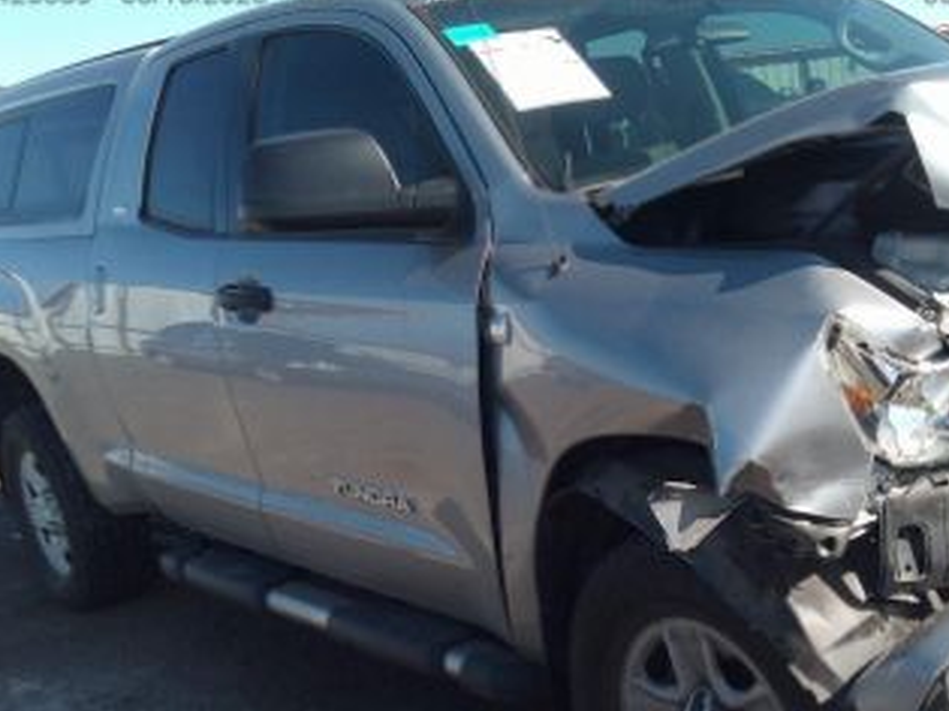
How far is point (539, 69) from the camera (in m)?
3.606
